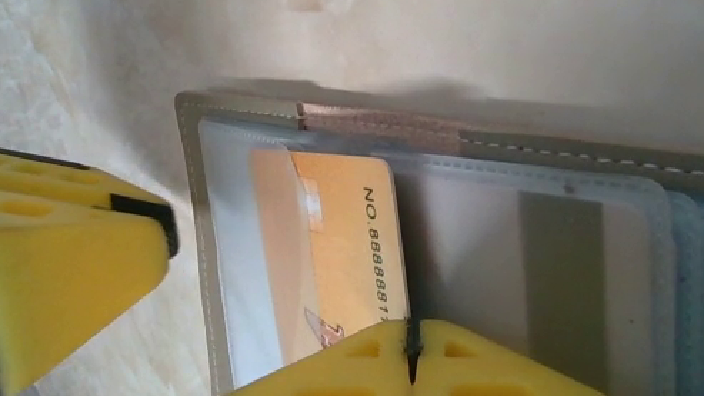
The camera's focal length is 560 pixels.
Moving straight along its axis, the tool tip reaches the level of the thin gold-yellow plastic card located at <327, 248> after 2 cm.
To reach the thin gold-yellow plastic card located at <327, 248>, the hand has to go left.
